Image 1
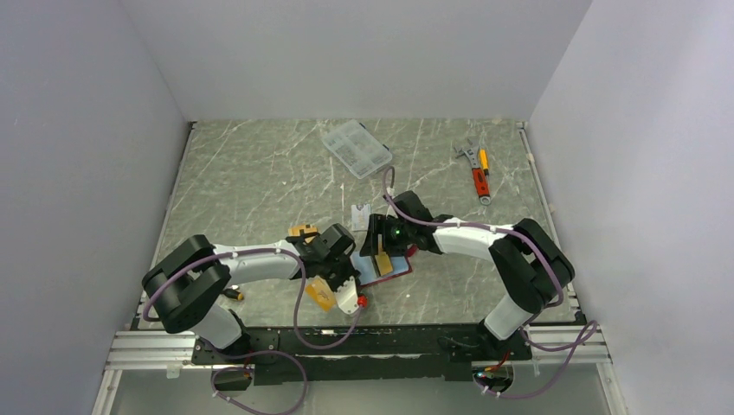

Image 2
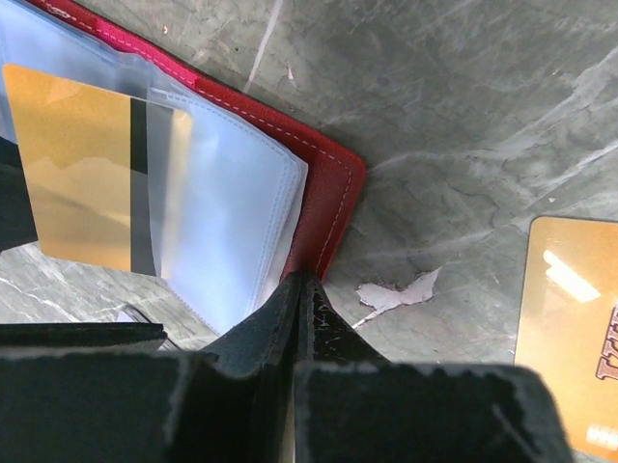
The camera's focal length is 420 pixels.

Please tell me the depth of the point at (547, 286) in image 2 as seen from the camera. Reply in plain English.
It's roughly 11.0 cm from the lens.

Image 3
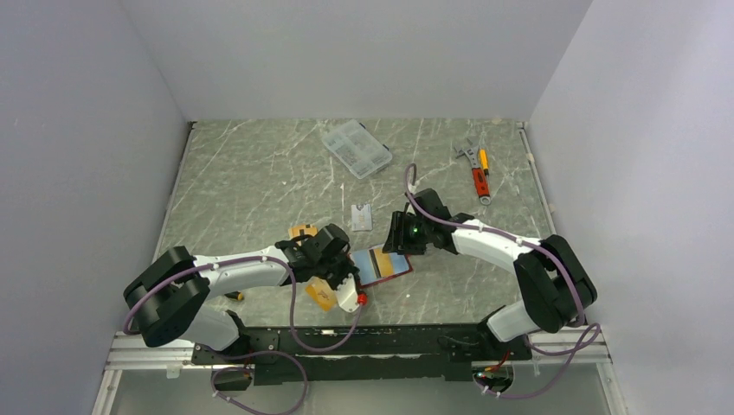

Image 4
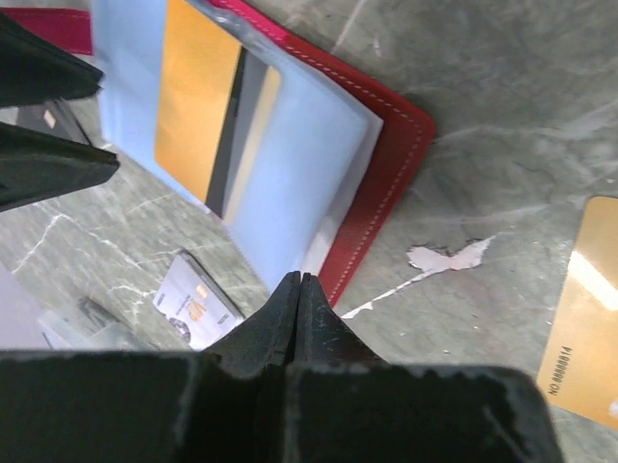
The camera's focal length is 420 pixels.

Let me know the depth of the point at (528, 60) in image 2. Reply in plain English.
Looks like 8.7 cm.

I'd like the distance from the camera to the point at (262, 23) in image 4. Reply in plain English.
Roughly 14.2 cm from the viewpoint.

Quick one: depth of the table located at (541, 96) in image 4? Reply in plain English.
10.7 cm or so.

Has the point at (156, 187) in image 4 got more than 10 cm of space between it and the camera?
yes

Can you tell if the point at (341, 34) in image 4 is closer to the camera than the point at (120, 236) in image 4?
yes

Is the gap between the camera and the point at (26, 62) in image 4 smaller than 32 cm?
yes

